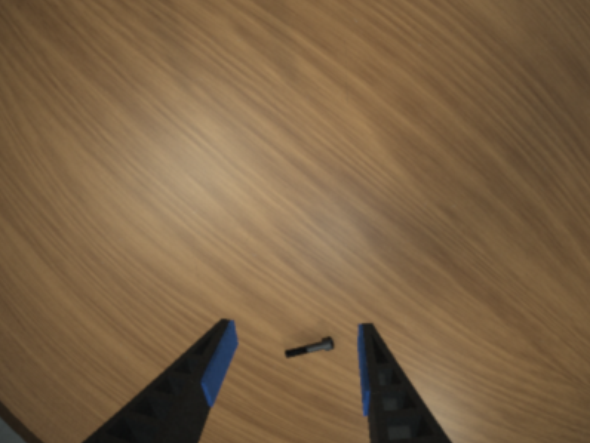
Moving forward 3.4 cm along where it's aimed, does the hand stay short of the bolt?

Yes.

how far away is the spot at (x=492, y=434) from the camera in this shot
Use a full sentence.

Along the camera's viewing axis, the spot at (x=492, y=434) is 22.3 cm out.

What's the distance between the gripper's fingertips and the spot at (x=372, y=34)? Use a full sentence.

The Euclidean distance from the gripper fingertips to the spot at (x=372, y=34) is 15.3 cm.

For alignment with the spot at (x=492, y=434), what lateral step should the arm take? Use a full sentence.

The lateral offset of the spot at (x=492, y=434) from the gripper fingertips is 17.0 cm right.

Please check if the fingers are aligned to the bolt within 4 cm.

No.

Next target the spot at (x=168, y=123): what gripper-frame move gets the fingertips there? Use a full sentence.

For the tool tip to get to the spot at (x=168, y=123), move it 8.2 cm left, 8.7 cm up and 6.5 cm forward.

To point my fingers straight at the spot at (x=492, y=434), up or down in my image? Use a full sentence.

Aiming the end effector at the spot at (x=492, y=434) requires, in the camera image, a move down.

